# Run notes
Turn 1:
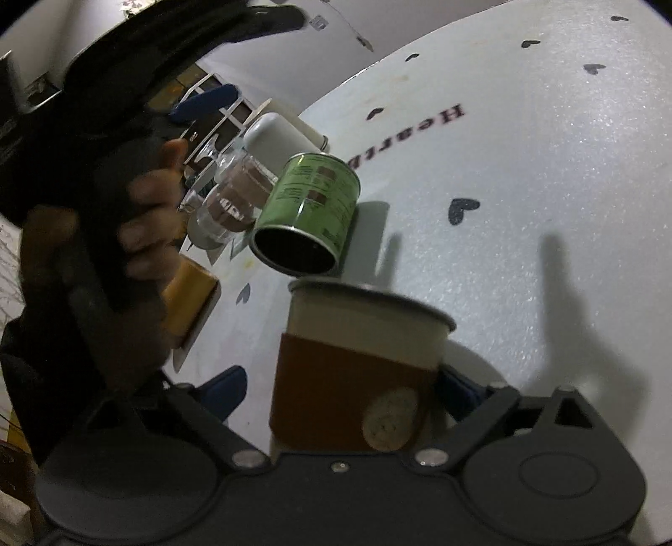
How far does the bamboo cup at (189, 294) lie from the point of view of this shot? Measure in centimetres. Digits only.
38.6

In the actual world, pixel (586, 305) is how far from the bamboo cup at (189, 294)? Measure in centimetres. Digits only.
42.1

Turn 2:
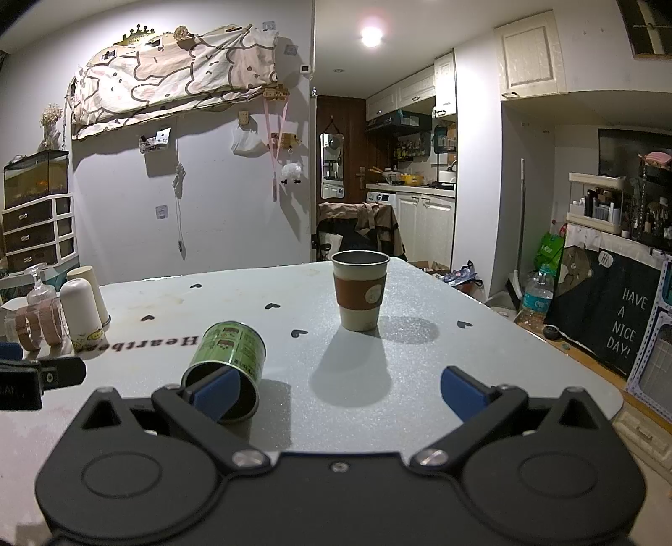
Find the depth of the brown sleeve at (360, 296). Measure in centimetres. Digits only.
42.6

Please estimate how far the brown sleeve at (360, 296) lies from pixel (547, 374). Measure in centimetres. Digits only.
27.6

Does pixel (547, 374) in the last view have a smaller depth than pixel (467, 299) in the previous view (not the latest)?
No.

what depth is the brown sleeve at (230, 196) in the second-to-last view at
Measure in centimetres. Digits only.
38.8

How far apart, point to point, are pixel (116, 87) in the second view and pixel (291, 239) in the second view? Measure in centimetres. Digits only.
111.6

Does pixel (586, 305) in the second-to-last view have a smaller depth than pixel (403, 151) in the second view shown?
Yes.

